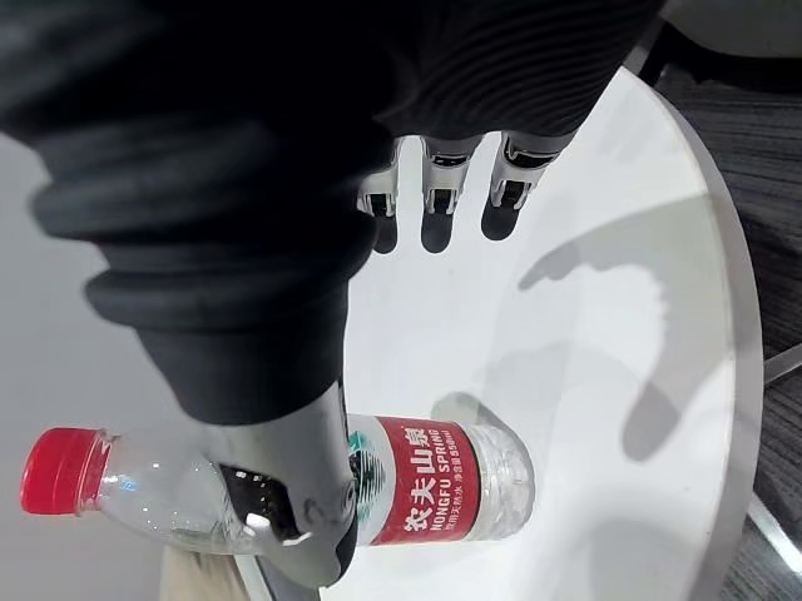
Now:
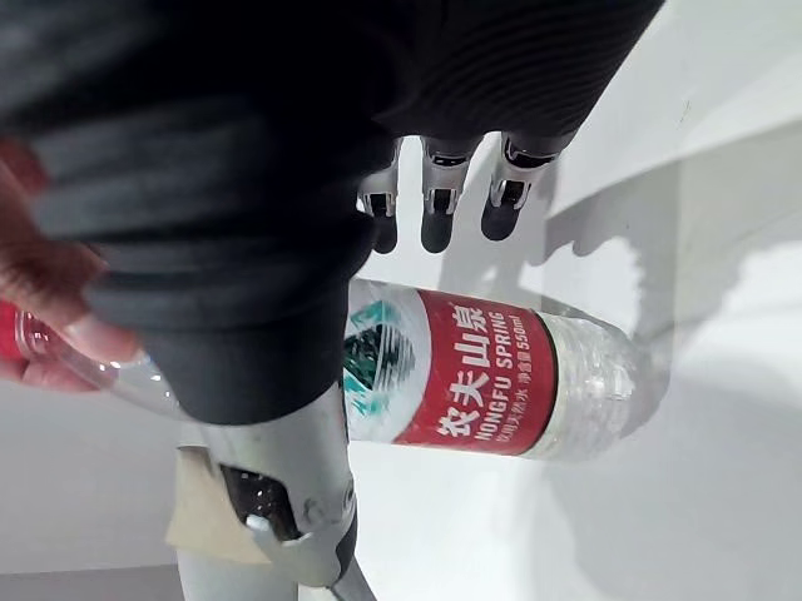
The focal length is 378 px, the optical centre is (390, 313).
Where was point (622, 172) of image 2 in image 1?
[498, 345]
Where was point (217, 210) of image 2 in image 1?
on the gripper
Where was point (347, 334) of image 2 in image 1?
hidden
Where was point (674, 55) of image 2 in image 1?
[521, 277]
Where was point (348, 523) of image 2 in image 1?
on the gripper
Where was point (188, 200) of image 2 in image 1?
on the gripper
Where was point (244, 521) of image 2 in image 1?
on the gripper
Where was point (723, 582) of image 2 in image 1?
out of view
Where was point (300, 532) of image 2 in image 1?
on the gripper
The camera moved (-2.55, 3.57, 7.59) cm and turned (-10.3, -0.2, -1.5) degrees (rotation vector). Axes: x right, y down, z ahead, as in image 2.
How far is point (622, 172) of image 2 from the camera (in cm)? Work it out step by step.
Same point in image 1: (498, 345)
Lens distortion: small
With the camera's turn undone = (498, 345) rotated by (10.3, 0.2, 1.5) degrees = (499, 280)
Shift in x = 499 - 622 = -123 px
Pixels from centre = 499 - 390 = 109 px
Depth = (focal length * move right - pixels from centre * move ahead) / shift = (378 * (-2.55) - 109 * 7.59) / (-123) = (-963.9 - 827.31) / (-123) = -1791.21 / (-123) = 14.6 cm
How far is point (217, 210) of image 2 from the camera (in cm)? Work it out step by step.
Same point in image 1: it moves with the camera, so can't triangulate
Depth ~ 4.4 cm
